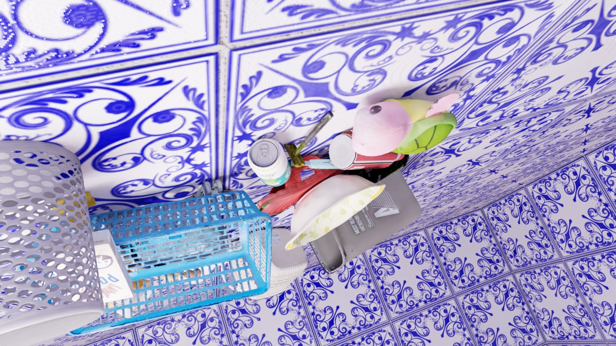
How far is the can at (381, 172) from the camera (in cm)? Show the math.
Edge pixels: (342, 173), (408, 156)
Real size across the view ≈ 13.9 cm
Apparent size = √((408 − 342)² + (173 − 156)²) = 68 px
Focal length ≈ 440 px
Depth = focal length × real size ÷ apparent size = 440 × 13.9 ÷ 68 = 89.9 cm
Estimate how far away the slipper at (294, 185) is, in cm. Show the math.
Edge pixels: (270, 215), (339, 169)
Real size across the view ≈ 15.1 cm
Apparent size = √((339 − 270)² + (215 − 169)²) = 83 px
Depth = focal length × real size ÷ apparent size = 440 × 15.1 ÷ 83 = 80.0 cm
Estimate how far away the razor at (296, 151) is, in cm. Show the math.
Edge pixels: (285, 149), (333, 114)
Real size across the view ≈ 9.1 cm
Apparent size = √((333 − 285)² + (149 − 114)²) = 59 px
Depth = focal length × real size ÷ apparent size = 440 × 9.1 ÷ 59 = 67.9 cm
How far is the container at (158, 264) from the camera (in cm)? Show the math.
Edge pixels: (74, 330), (261, 293)
Real size across the view ≈ 32.4 cm
Apparent size = √((261 − 74)² + (330 − 293)²) = 191 px
Depth = focal length × real size ÷ apparent size = 440 × 32.4 ÷ 191 = 74.6 cm
